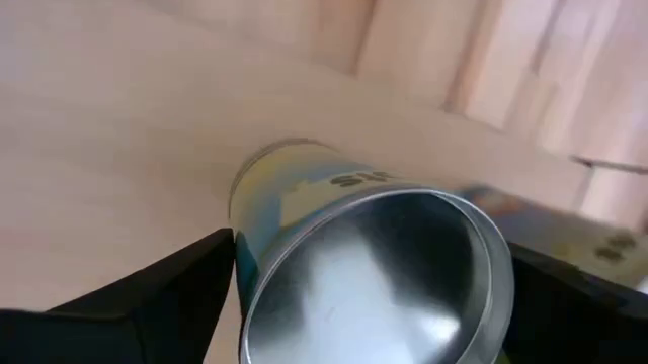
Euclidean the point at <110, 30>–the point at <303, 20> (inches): 4.0
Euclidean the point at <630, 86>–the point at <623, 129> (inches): 1.6
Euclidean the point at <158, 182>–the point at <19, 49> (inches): 2.6
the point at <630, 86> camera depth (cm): 30.2
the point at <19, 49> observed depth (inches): 4.7
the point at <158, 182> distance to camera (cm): 14.5
